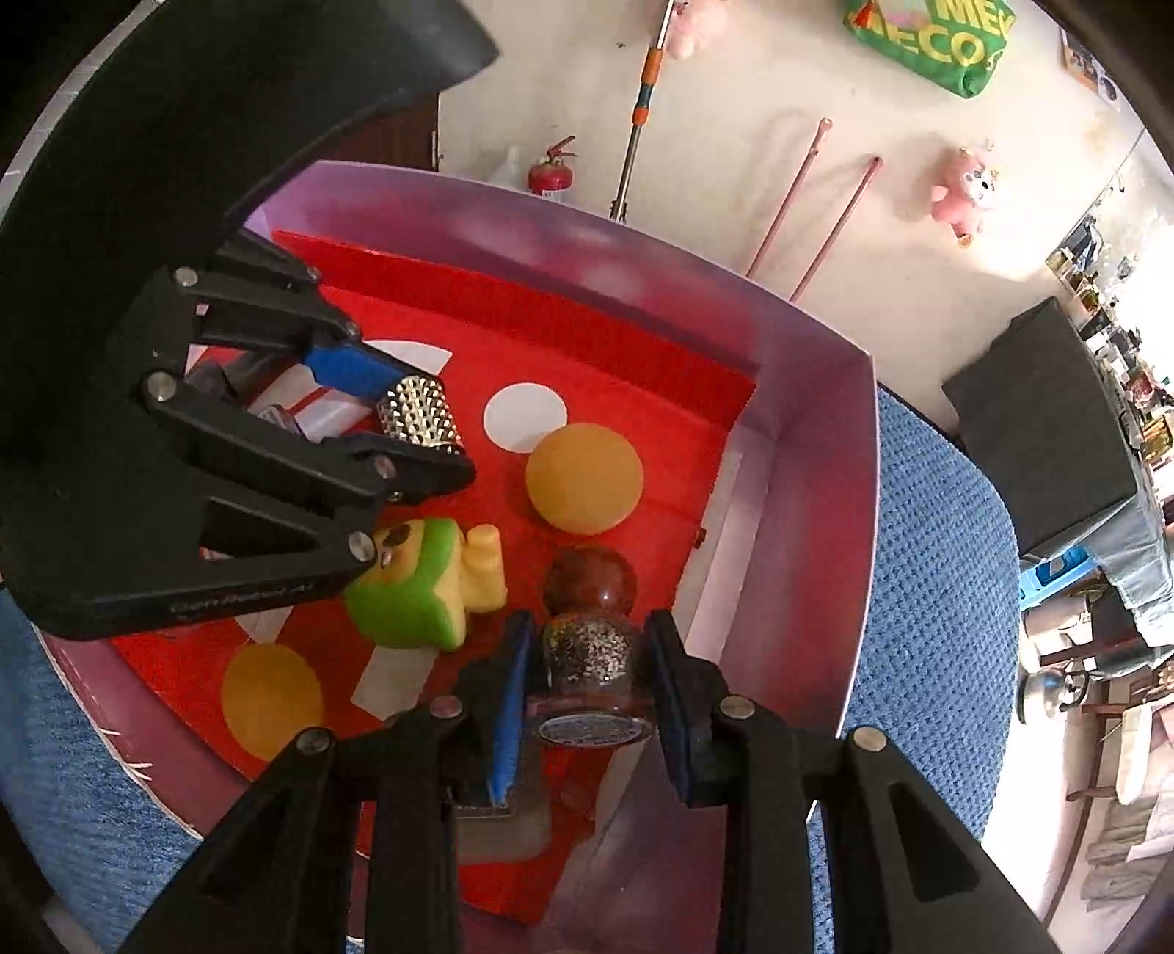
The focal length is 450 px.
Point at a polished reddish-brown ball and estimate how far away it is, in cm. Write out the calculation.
Location: (588, 574)
Edges: (543, 580), (635, 579)
Size in the image = sqrt((635 - 543)**2 + (580 - 579)**2) = 92 px
True size ~ 2.5 cm
Depth = focal length * true size / size in the image = 450 * 2.5 / 92 = 12.2 cm
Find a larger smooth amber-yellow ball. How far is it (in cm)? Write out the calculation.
Location: (585, 475)
Edges: (532, 504), (636, 452)
Size in the image = sqrt((636 - 532)**2 + (504 - 452)**2) = 116 px
True size ~ 3.8 cm
Depth = focal length * true size / size in the image = 450 * 3.8 / 116 = 14.7 cm
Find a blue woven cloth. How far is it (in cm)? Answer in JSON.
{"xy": [935, 680], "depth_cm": 15.8}
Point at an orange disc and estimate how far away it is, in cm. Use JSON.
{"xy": [271, 693], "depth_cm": 10.1}
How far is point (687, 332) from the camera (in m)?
0.153
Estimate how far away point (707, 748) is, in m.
0.070
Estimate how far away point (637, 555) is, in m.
0.152
